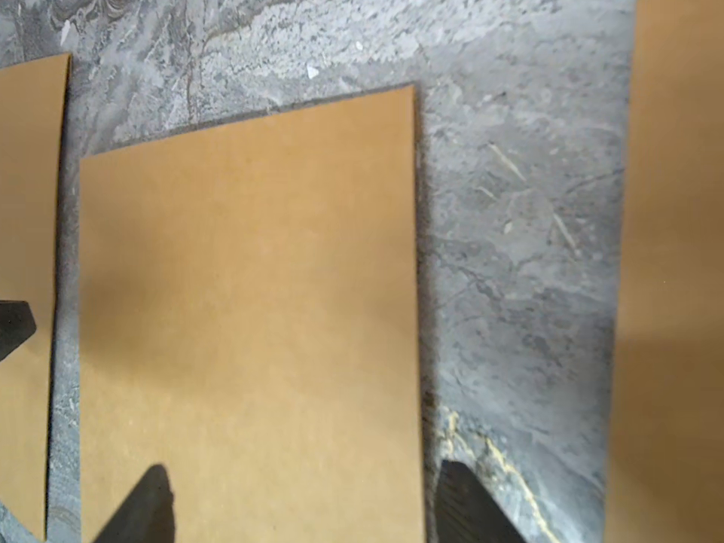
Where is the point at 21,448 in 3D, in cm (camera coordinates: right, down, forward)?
(-18.9, 9.1, 27.4)

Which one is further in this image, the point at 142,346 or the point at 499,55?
the point at 142,346

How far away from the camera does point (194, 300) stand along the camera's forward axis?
0.189 m

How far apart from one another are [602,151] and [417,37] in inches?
2.16

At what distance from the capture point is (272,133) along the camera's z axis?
161mm

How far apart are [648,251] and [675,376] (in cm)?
2.3

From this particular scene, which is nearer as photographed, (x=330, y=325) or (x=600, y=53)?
(x=600, y=53)

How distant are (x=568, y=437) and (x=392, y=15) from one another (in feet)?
0.358

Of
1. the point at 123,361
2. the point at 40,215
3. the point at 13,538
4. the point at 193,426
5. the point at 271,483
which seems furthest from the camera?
the point at 13,538

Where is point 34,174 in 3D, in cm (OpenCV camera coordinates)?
(-18.0, -4.9, 25.5)

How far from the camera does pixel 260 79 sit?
16.7 cm

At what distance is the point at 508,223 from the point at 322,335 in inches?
2.52

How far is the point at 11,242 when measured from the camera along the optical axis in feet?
0.903

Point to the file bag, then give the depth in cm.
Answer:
[249,309], 17.4 cm

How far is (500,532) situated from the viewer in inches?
3.18

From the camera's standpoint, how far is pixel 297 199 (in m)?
0.157

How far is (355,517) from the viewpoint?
0.506ft

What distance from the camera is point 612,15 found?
0.363 feet
